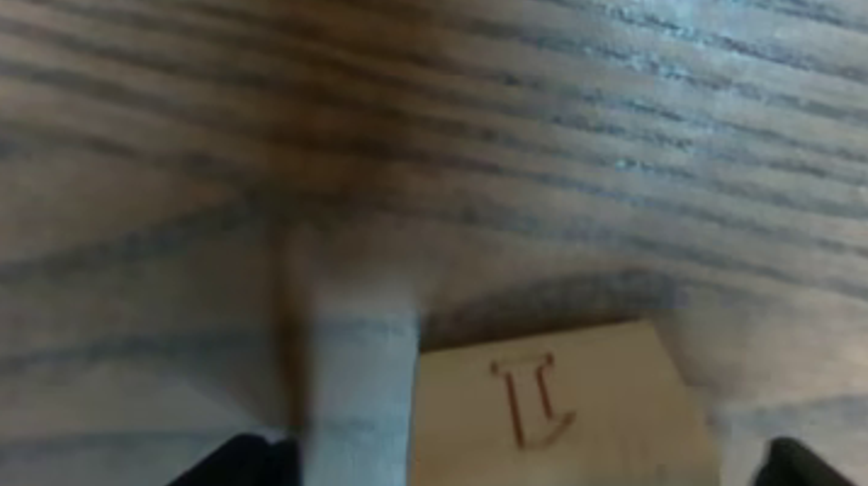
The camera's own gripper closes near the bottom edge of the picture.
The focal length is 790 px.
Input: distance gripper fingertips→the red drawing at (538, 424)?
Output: 0.015 metres
